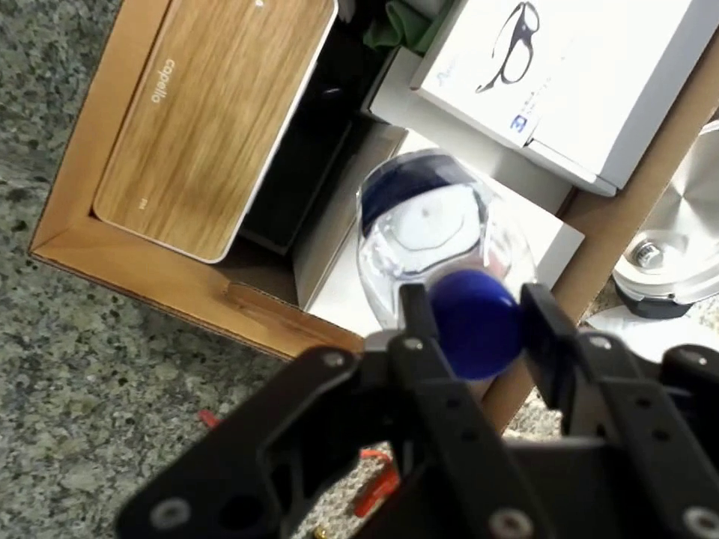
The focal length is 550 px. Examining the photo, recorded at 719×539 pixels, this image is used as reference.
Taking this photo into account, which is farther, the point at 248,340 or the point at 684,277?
the point at 684,277

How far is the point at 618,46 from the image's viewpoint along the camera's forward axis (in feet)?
1.075

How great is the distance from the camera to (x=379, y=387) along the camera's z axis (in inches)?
4.68

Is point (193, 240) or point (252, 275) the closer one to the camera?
point (193, 240)

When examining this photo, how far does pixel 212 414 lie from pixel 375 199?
35.0 centimetres

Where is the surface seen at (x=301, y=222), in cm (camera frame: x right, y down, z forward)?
(-5.0, -4.0, 47.3)

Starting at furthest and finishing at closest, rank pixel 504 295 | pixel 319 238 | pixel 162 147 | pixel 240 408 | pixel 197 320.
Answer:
pixel 319 238, pixel 162 147, pixel 197 320, pixel 504 295, pixel 240 408

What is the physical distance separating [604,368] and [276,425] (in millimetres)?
70

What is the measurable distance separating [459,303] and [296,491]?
70 mm

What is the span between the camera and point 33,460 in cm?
46.6

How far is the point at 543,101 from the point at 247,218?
0.250m

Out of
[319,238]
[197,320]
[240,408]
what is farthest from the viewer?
[319,238]

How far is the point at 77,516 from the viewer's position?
0.490 meters

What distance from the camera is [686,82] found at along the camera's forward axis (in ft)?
1.120

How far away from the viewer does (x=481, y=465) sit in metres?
0.080

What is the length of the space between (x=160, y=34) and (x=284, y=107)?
85mm

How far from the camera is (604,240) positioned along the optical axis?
1.164ft

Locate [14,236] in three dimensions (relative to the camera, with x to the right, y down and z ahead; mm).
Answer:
(-258, -24, 422)

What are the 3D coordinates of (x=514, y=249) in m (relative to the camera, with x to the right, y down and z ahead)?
(0.051, -0.007, 0.181)

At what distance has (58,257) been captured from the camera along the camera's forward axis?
29.8cm

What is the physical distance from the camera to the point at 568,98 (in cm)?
33.4

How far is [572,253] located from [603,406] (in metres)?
0.288

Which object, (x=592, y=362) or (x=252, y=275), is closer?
(x=592, y=362)
